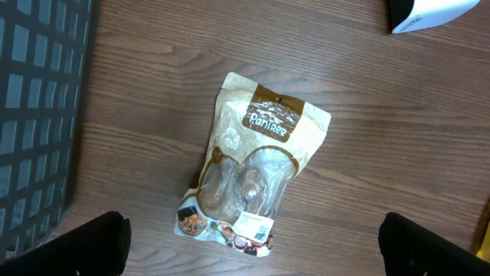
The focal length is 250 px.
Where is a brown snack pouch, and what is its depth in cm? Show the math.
Pixel: (269, 126)
Edge pixels: (220, 242), (280, 95)
Size in pixels = √((280 − 220)² + (242 − 95)²) = 159 px
Actual size ≈ 21.4 cm
Distance from the camera = focal length × actual size / size in pixels = 250 × 21.4 / 159 = 33.6 cm
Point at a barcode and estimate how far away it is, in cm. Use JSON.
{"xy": [261, 234], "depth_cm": 33.2}
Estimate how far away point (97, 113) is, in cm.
33.3
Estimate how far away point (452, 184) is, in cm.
38.4
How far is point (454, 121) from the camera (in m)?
0.37
